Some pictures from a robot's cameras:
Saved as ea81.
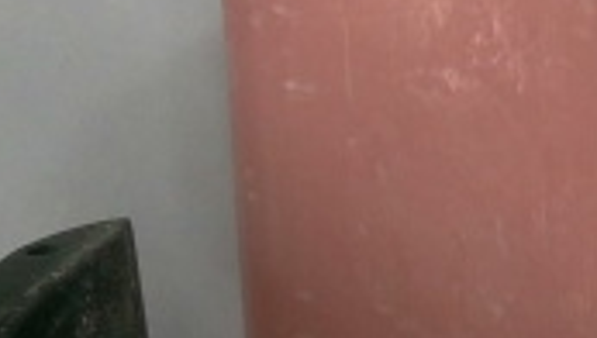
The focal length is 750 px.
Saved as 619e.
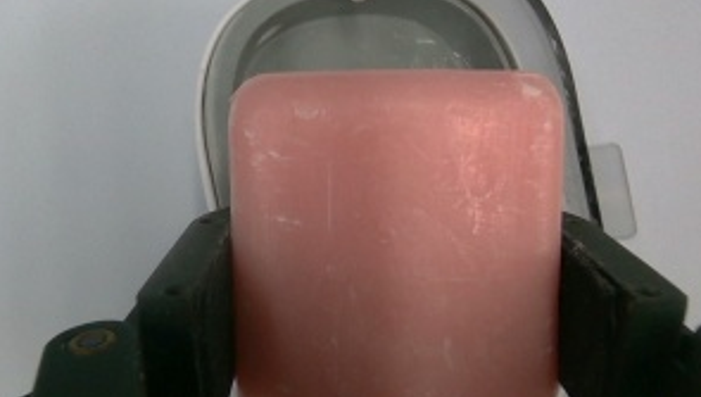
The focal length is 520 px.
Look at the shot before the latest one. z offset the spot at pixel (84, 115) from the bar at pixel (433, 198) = 3.7 centimetres
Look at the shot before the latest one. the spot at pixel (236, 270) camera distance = 12.4 centimetres
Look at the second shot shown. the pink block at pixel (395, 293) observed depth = 7.6 centimetres
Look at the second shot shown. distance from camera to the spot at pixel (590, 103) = 17.3 centimetres
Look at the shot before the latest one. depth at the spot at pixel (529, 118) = 9.1 centimetres
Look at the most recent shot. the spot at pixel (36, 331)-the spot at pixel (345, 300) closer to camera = the spot at pixel (345, 300)
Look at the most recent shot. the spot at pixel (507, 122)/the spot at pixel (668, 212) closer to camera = the spot at pixel (507, 122)
